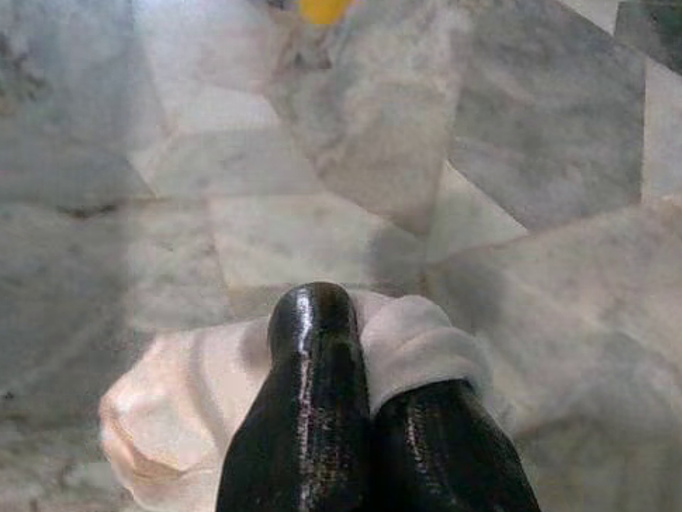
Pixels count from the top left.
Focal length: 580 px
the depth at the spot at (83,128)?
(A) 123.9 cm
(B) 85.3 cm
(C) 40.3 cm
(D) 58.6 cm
(B)
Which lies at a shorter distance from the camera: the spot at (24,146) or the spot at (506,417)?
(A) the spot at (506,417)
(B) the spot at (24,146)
(A)
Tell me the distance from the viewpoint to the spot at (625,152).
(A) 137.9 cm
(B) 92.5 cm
(B)
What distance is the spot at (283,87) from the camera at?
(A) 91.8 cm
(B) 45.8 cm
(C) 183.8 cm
(A)
